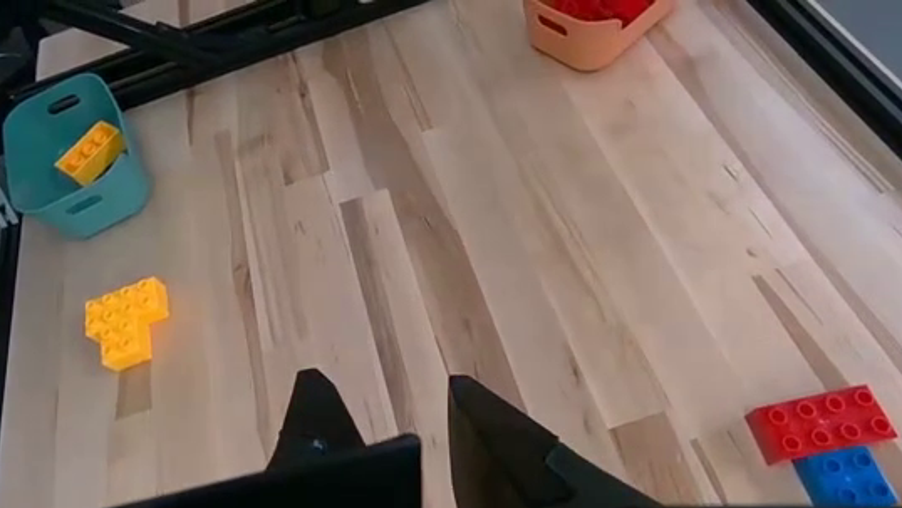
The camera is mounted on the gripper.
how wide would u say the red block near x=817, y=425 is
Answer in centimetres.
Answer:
Approximately 3.1 cm
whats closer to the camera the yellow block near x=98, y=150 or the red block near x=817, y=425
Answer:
The red block
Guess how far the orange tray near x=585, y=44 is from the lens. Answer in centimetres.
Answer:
Approximately 46.4 cm
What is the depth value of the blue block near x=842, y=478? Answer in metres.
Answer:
Approximately 0.298 m
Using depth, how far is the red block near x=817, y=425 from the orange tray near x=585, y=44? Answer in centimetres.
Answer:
Approximately 34.1 cm
